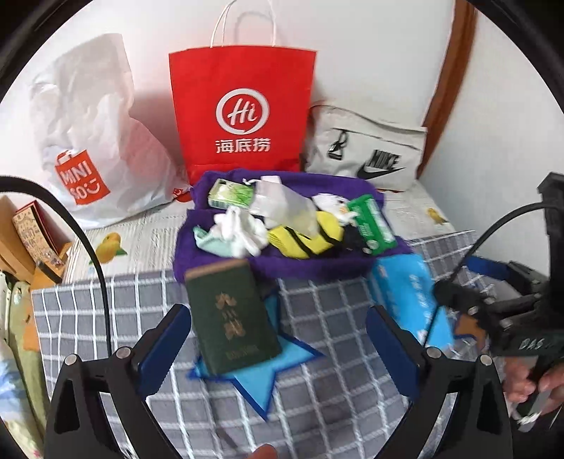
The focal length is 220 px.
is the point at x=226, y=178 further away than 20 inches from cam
no
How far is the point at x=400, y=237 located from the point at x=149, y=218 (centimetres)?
around 45.2 centimetres
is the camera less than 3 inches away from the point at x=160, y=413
no
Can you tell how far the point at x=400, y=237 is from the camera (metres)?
around 0.338 metres
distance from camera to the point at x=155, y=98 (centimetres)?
around 33.9 centimetres
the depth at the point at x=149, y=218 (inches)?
around 13.7 inches
